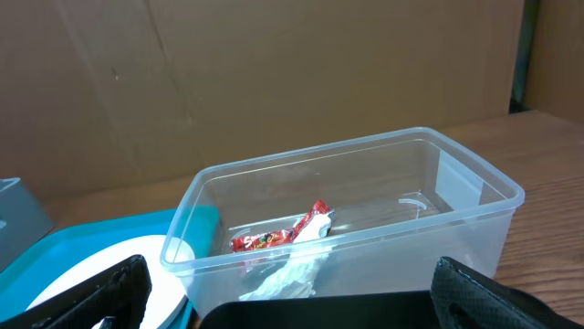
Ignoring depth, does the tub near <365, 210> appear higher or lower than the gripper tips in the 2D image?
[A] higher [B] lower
A
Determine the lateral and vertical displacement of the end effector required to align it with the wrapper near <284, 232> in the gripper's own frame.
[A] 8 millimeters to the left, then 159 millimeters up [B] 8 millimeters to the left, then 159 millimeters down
B
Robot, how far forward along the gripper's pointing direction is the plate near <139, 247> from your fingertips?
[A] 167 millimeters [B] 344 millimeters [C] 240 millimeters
C
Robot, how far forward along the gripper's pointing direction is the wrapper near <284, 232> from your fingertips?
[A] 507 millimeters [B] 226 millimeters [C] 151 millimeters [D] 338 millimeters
B
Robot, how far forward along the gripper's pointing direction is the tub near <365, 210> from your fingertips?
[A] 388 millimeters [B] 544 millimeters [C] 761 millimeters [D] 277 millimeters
D
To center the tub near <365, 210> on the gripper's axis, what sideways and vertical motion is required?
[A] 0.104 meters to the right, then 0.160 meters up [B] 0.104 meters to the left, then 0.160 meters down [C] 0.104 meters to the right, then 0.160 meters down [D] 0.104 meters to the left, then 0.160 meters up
C
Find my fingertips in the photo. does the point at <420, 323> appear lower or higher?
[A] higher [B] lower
B
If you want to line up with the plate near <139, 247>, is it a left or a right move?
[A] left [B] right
A
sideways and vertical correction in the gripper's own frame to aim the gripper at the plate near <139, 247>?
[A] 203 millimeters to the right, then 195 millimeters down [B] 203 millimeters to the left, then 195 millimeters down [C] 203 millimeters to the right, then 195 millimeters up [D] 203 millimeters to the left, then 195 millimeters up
B
